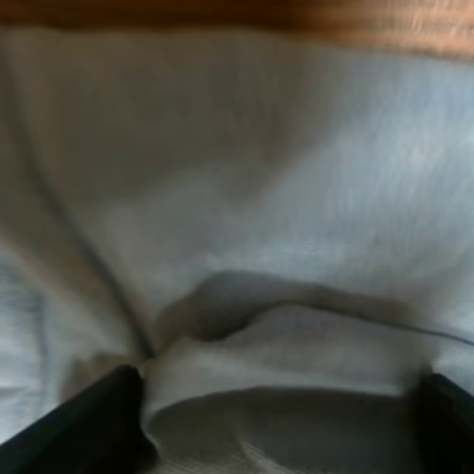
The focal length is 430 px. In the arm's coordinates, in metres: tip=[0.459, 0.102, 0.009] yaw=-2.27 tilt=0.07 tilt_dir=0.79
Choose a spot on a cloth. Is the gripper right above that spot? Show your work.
Cloth: pixel (265, 215)
Spot straight below the gripper: (278, 389)
Error right in the picture ~ -0.005 m
Error up in the picture ~ 0.038 m
Picture right, in the arm's axes = (cos(yaw), sin(yaw)) = (cos(-2.27), sin(-2.27)) = (-0.644, -0.765)
Picture up, in the arm's axes = (-sin(yaw), cos(yaw)) = (0.765, -0.644)
Move = error right * picture right + error up * picture up = -0.005 * (-0.644, -0.765) + 0.038 * (0.765, -0.644) = (0.032, -0.021) m
Target = tip + move = (0.459, 0.102) + (0.032, -0.021) = (0.491, 0.081) m
Length of the move = sqrt(0.032**2 + (-0.021)**2) = 0.038 m
Lined up (within 0.02 m)? 0.038 >= 0.02, so no
